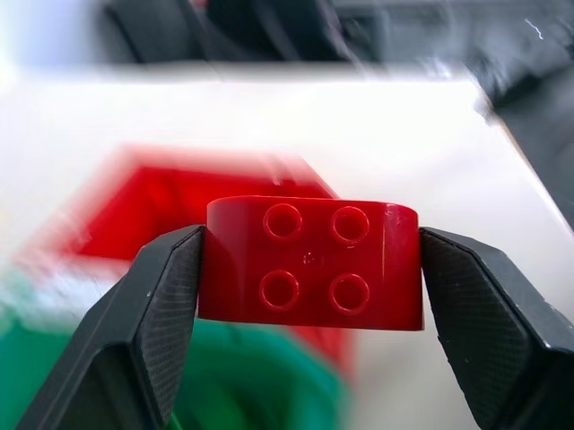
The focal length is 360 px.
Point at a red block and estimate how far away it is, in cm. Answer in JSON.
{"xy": [293, 262], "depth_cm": 8.7}
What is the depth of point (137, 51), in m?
0.81
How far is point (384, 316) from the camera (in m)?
0.09
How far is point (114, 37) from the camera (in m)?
0.78
